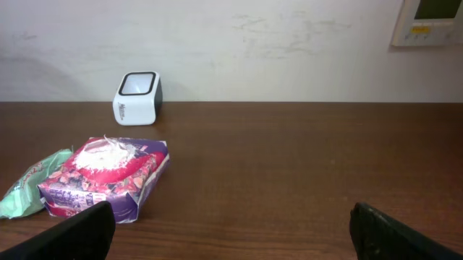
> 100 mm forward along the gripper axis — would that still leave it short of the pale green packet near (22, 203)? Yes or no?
Yes
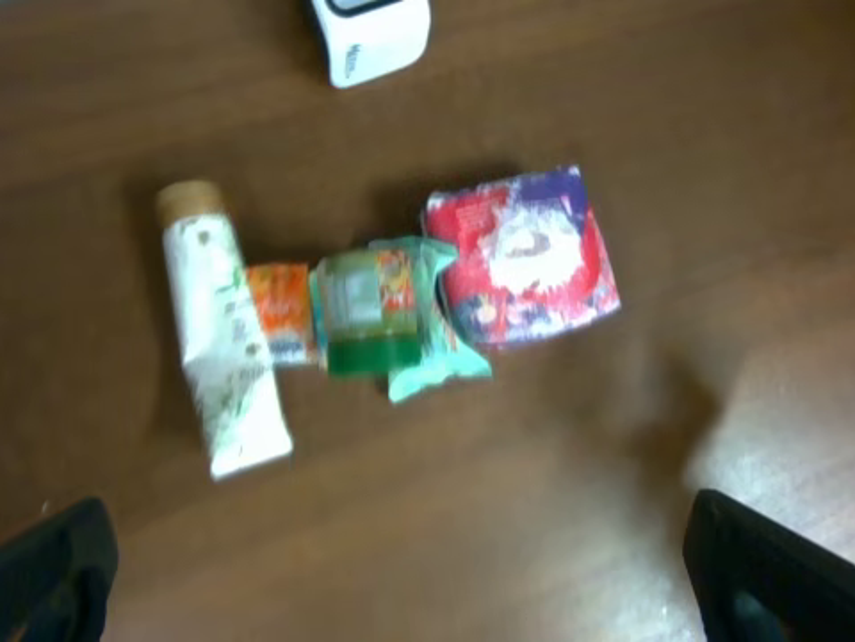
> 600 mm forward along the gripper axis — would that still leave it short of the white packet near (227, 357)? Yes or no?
No
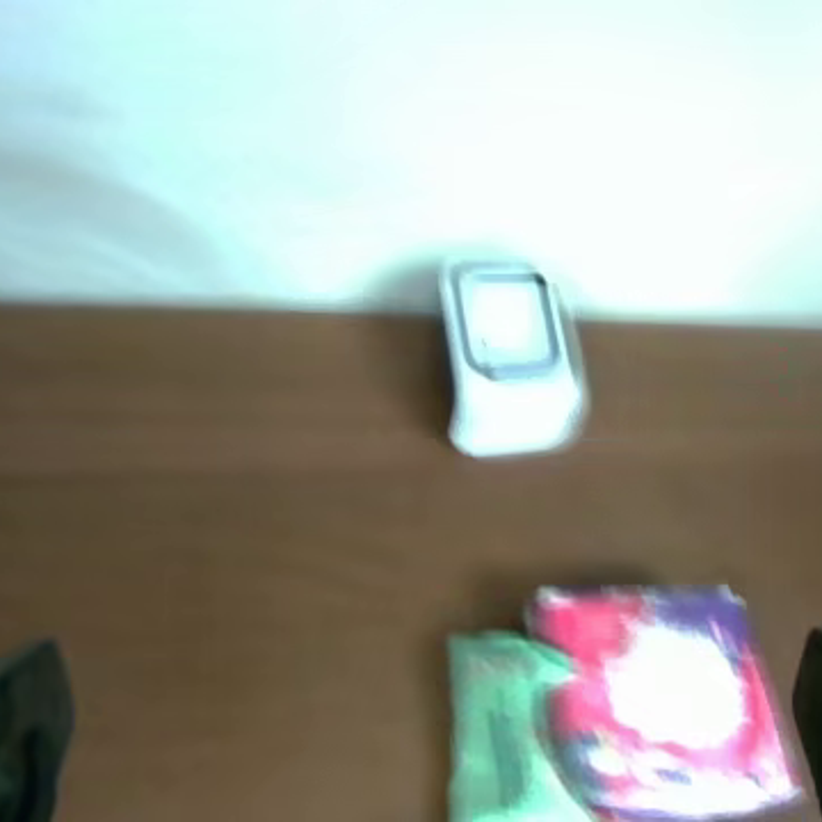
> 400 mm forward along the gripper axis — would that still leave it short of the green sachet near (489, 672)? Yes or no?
No
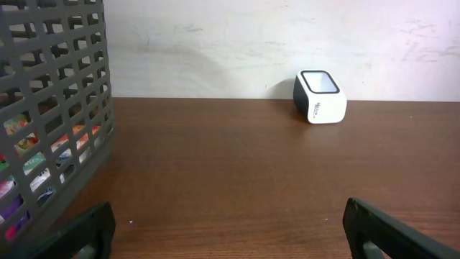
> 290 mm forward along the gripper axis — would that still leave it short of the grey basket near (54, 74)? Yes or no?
No
